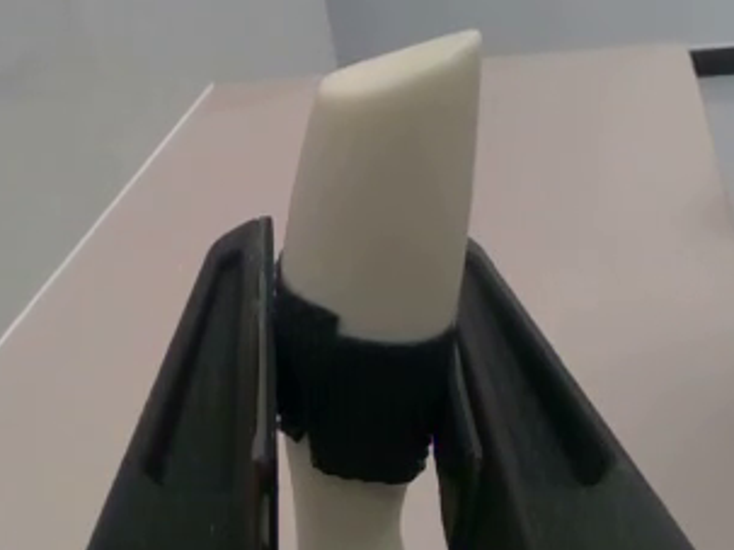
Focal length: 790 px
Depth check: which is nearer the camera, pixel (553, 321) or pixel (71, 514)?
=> pixel (71, 514)
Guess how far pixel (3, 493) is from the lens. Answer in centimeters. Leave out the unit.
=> 54.4
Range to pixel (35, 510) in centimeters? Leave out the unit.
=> 52.7
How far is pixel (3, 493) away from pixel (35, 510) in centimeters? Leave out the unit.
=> 3.6
